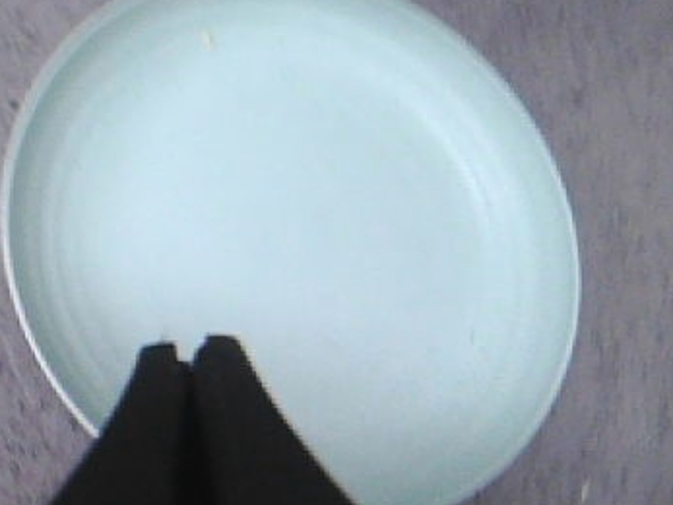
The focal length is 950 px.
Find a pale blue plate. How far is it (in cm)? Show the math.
Location: (260, 154)
Opposite edges: (12, 135), (575, 318)
Apparent size = √((575 - 12)² + (318 - 135)²) = 592 px
True size ≈ 20.0 cm
Depth = focal length × true size / apparent size = 950 × 20.0 / 592 = 32.1 cm
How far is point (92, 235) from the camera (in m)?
0.319
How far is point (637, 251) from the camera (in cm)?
37.7
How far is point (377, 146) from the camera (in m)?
0.360
